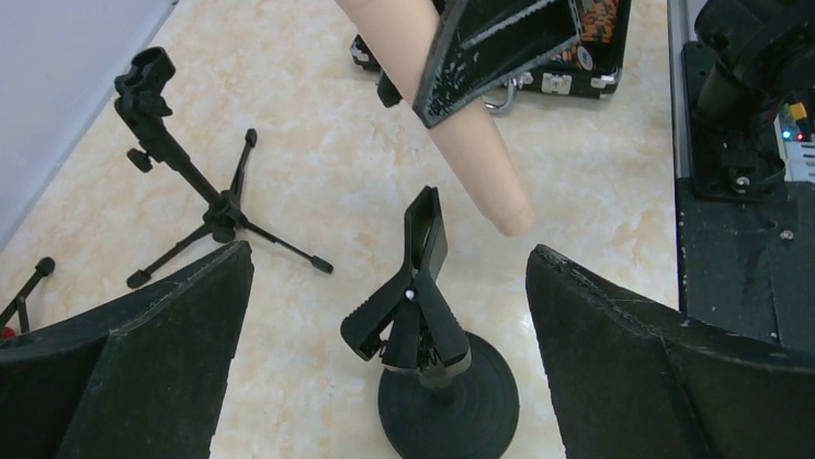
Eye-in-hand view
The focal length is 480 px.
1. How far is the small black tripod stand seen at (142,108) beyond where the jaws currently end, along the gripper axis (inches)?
7.5
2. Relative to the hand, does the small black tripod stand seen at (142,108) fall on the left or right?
left
